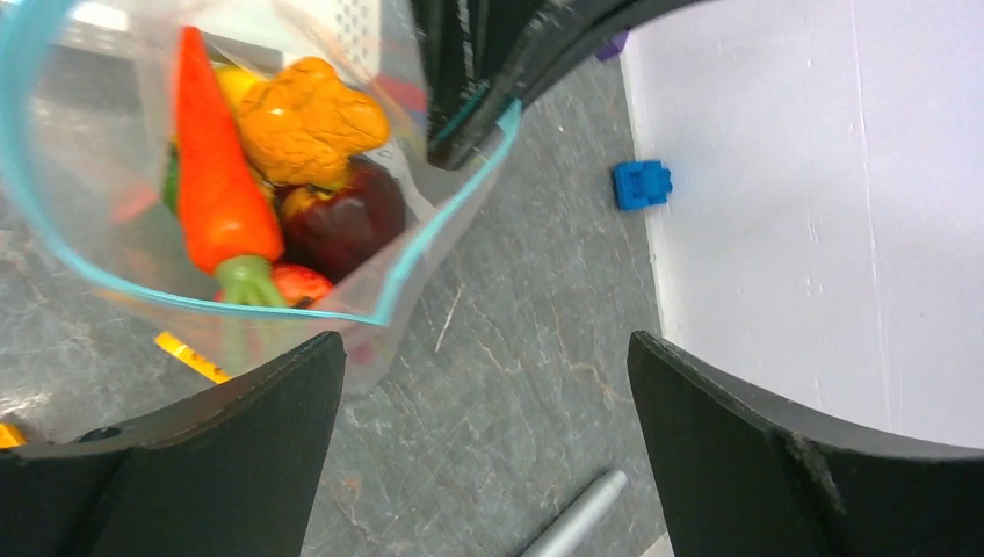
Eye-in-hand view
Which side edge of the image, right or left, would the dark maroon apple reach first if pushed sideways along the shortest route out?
left
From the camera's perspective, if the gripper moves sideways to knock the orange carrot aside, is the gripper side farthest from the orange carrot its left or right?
right
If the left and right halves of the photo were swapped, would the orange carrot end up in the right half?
yes
